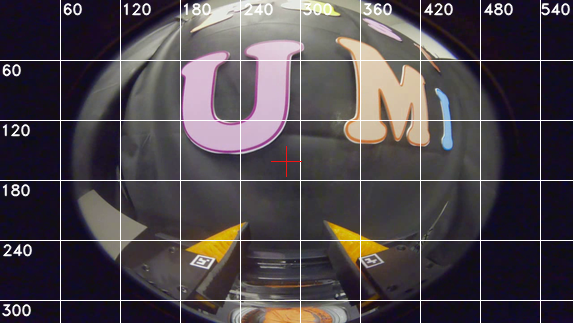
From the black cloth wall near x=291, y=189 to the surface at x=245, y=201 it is 4.6 inches.
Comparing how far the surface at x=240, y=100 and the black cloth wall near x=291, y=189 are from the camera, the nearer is the surface at x=240, y=100.
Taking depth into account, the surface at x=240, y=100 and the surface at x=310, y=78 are 5.7 inches apart.
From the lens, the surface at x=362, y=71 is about 8.1 inches away.
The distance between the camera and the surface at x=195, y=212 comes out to 13.7 inches.
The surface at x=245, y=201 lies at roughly 12.9 inches from the camera.
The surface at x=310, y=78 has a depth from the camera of 8.9 inches.
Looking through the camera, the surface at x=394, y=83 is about 8.4 inches away.
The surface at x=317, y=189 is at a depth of 12.2 inches.
